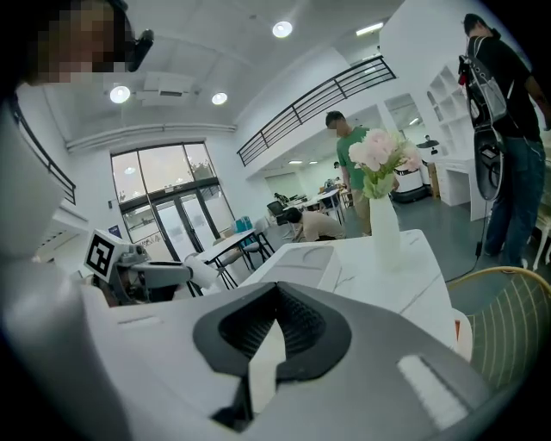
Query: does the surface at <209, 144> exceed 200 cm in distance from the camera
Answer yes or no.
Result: yes
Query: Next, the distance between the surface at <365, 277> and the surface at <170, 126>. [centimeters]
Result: approx 544 cm
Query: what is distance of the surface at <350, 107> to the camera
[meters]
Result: It's about 2.32 m away.
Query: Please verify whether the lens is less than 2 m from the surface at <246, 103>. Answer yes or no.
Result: no
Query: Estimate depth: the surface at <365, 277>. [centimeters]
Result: 32 cm.
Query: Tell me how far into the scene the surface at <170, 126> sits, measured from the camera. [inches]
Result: I'd say 113 in.
